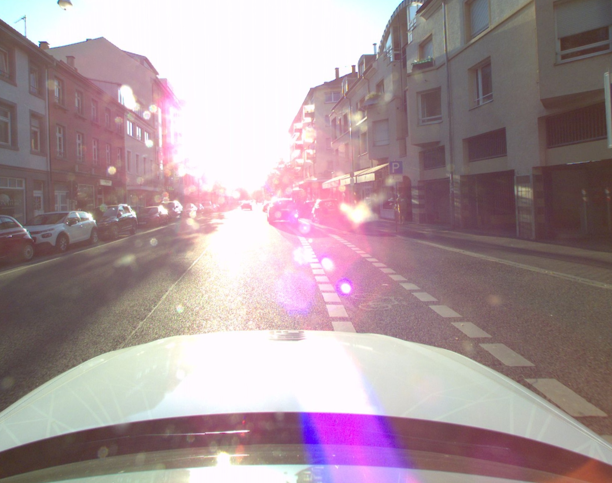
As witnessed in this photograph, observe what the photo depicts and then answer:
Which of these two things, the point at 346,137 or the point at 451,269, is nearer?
the point at 451,269

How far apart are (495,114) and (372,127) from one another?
11.2 m

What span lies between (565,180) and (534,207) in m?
6.44

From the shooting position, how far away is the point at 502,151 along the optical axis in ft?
44.6

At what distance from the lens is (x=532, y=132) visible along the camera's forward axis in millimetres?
11845

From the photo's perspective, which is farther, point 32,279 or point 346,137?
point 346,137

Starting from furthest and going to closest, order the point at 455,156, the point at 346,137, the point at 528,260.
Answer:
the point at 346,137, the point at 455,156, the point at 528,260

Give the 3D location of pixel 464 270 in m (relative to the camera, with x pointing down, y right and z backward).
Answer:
(0.55, 3.22, -7.99)

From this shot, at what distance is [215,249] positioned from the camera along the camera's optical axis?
11.3 m

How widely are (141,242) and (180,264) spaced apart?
7.02m

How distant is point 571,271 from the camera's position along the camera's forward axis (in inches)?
313

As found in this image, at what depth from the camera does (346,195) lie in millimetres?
35013

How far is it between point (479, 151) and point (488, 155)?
1944mm

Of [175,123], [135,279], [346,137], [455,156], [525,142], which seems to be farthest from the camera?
[175,123]

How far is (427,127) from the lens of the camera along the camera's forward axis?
57.1 feet

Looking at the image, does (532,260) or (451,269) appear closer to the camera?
(451,269)

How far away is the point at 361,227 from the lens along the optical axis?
64.5ft

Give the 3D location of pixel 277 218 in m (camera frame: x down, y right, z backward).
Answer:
(-1.48, -1.91, -23.20)

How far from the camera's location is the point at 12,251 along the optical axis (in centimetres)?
973

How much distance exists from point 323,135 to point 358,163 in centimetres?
1967

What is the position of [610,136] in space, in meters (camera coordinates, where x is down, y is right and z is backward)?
(-2.29, 6.51, -8.27)

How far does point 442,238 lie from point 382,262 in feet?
18.4

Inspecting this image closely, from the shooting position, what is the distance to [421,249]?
36.4ft
